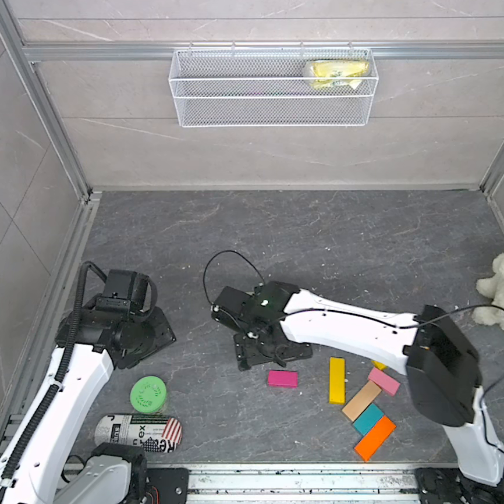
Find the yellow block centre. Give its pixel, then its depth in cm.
(336, 372), 87.8 cm
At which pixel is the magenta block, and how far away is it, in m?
(281, 379), 0.874 m
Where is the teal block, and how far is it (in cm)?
(371, 418), 82.3 cm
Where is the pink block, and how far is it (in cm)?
(379, 378), 87.5 cm
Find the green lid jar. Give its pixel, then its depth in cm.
(148, 393), 82.0 cm
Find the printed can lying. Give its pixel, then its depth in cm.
(162, 434), 78.2 cm
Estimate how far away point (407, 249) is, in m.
1.098
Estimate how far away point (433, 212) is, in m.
1.184
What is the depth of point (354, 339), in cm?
53.7
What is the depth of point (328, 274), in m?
1.048
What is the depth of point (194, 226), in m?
1.153
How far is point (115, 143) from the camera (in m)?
1.151
